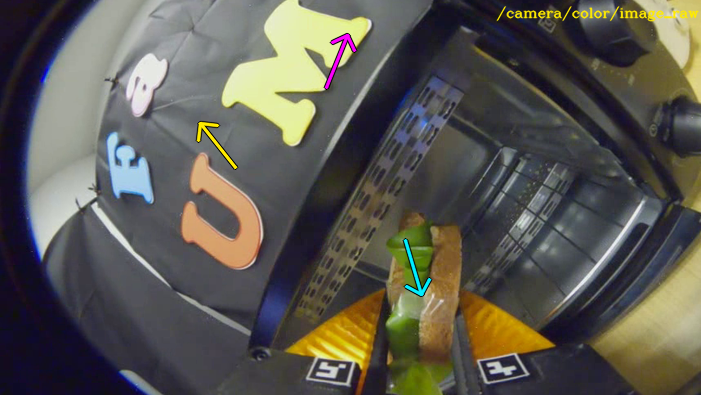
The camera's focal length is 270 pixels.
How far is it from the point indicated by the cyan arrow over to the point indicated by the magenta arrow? About 57.5 centimeters.
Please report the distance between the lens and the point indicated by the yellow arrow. About 60.2 centimeters.
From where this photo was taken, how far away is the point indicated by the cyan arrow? About 10.5 centimeters.
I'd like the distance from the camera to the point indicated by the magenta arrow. About 47.1 centimeters.
